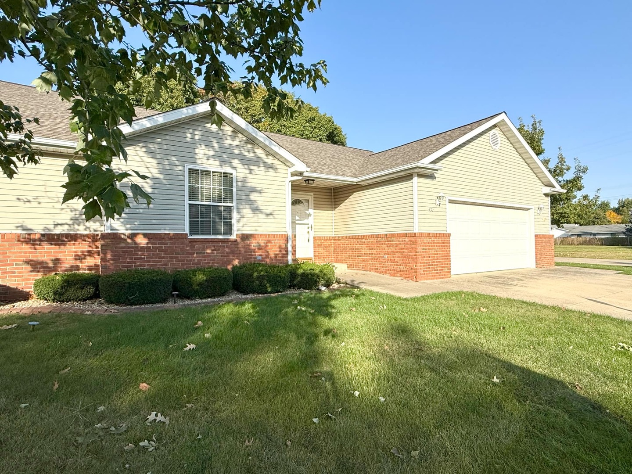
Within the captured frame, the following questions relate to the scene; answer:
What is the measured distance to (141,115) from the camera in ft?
35.6

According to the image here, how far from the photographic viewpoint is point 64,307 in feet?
21.3

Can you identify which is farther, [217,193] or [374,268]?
[374,268]

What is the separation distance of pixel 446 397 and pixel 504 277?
942 centimetres

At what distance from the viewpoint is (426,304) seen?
22.6 ft

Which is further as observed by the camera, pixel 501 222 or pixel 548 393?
pixel 501 222

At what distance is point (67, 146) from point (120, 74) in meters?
5.72

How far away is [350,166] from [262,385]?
1093cm

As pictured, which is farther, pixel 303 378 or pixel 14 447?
pixel 303 378

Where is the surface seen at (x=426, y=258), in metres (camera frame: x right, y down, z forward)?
(3.37, 0.65, 10.57)

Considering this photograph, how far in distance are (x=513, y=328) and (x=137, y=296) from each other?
21.7 ft

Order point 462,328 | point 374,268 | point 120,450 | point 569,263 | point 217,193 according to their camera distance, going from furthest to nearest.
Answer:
point 569,263, point 374,268, point 217,193, point 462,328, point 120,450

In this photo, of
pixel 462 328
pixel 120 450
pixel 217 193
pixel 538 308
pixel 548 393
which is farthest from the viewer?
pixel 217 193

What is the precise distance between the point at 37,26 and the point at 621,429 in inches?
198

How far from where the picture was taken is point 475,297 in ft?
25.0

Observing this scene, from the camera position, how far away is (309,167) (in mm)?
11562

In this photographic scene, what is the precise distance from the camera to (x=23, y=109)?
873 cm

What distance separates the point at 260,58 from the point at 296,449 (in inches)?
140

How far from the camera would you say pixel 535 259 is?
46.7ft

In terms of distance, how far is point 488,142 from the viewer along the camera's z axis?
1264 cm

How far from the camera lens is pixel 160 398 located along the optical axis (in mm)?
3145

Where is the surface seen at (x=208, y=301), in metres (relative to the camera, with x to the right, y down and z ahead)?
(-2.20, 1.33, 7.13)

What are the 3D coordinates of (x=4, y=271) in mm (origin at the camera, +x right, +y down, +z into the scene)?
(-6497, 710, 7246)
